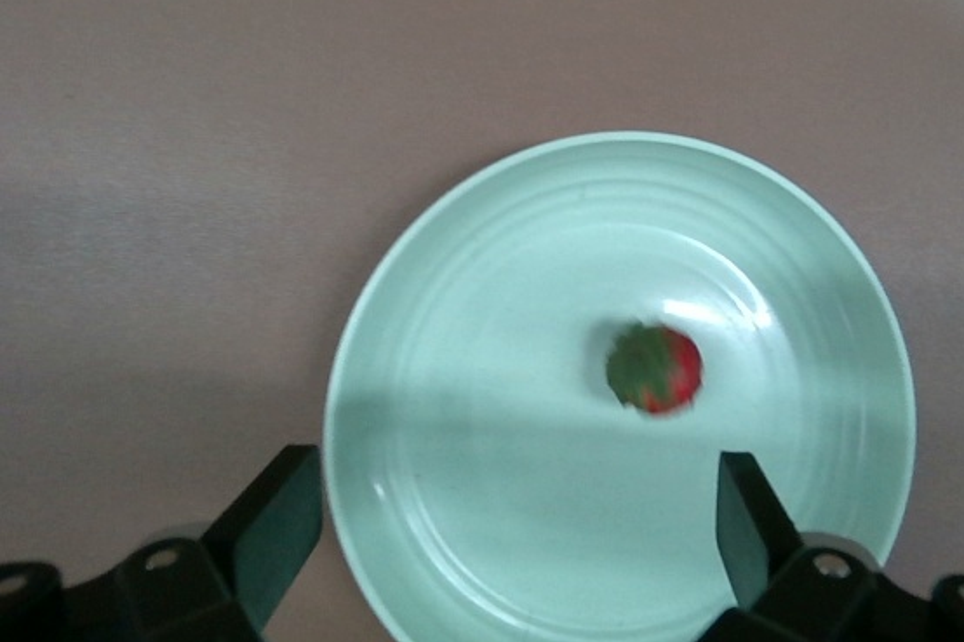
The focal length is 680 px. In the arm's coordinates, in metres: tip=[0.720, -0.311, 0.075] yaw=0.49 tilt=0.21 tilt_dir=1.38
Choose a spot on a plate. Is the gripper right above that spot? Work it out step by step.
Plate: at (512, 505)
Going straight down, the gripper lands at: (506, 426)
Gap right in the image: about 0.002 m
Gap up in the image: about -0.027 m
Image right, in the arm's axes = (cos(yaw), sin(yaw)) = (cos(0.49), sin(0.49)) = (0.882, 0.471)
Image up, in the arm's axes = (-sin(yaw), cos(yaw)) = (-0.471, 0.882)
Move = gap right * image right + gap up * image up = 0.002 * (0.882, 0.471) + (-0.027) * (-0.471, 0.882) = (0.014, -0.023) m
Goal = tip + move = (0.720, -0.311) + (0.014, -0.023) = (0.734, -0.334) m
Length of the move = sqrt(0.014^2 + (-0.023)^2) = 0.027 m
Lined up (within 0.02 m)? 0.027 >= 0.02, so no
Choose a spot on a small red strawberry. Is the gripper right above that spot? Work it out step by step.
Small red strawberry: at (655, 366)
Going straight down, the gripper lands at: (506, 426)
Gap right in the image: about 0.049 m
Gap up in the image: about 0.022 m
Image right, in the arm's axes = (cos(yaw), sin(yaw)) = (cos(0.49), sin(0.49)) = (0.882, 0.471)
Image up, in the arm's axes = (-sin(yaw), cos(yaw)) = (-0.471, 0.882)
Move = gap right * image right + gap up * image up = 0.049 * (0.882, 0.471) + 0.022 * (-0.471, 0.882) = (0.033, 0.042) m
Goal = tip + move = (0.720, -0.311) + (0.033, 0.042) = (0.753, -0.269) m
Length of the move = sqrt(0.033^2 + 0.042^2) = 0.053 m
Lined up (within 0.02 m)? 0.053 >= 0.02, so no
